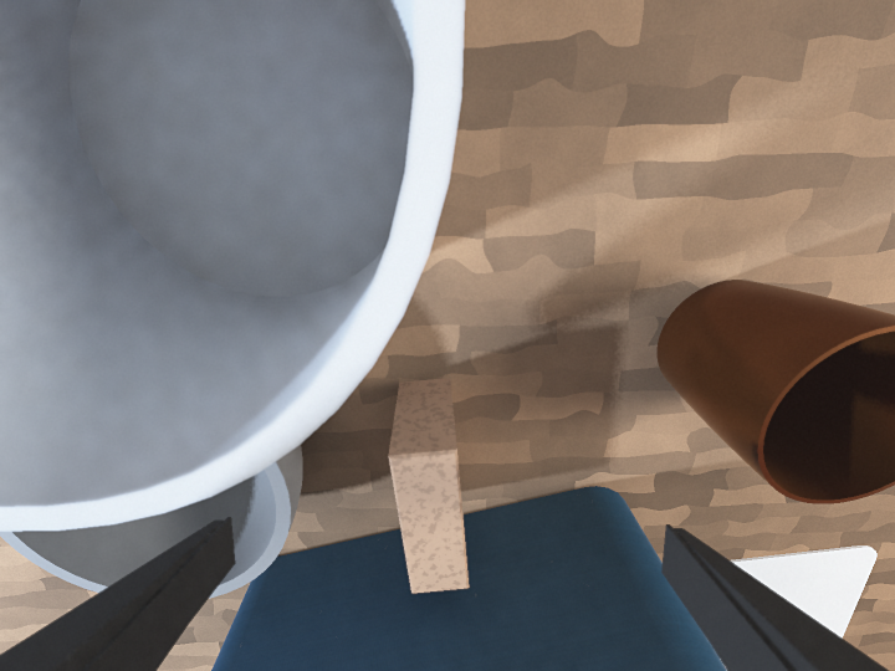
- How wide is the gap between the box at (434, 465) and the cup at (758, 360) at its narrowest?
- 0.08 meters.
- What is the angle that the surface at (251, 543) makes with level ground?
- 83 degrees.
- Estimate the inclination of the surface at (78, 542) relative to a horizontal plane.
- 87 degrees.
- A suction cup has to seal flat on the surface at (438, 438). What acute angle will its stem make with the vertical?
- 90 degrees.
